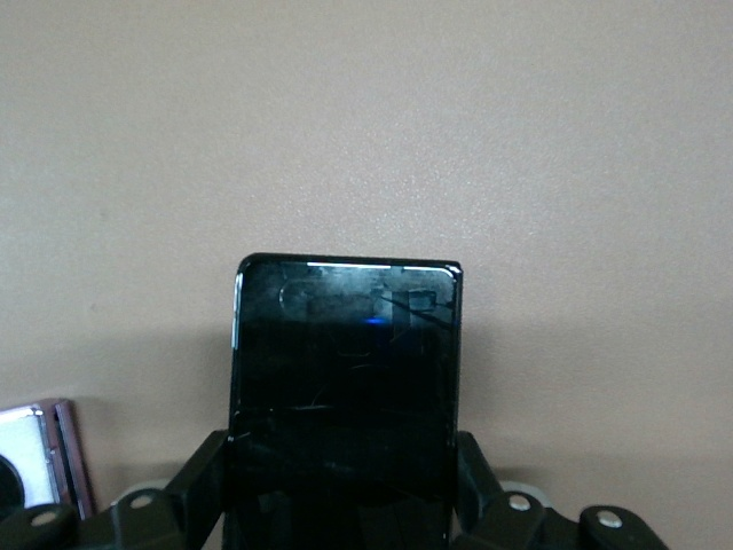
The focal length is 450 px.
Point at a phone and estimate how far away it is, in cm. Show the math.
Pixel: (345, 406)
Opposite edges: (231, 400), (456, 409)
Apparent size = sqrt((456 - 231)**2 + (409 - 400)**2) = 225 px
Real size ~ 6.8 cm
Distance from the camera = focal length * real size / apparent size = 450 * 6.8 / 225 = 13.6 cm
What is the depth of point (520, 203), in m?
0.147
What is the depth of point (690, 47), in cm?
14.7
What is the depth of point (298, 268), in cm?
13.4
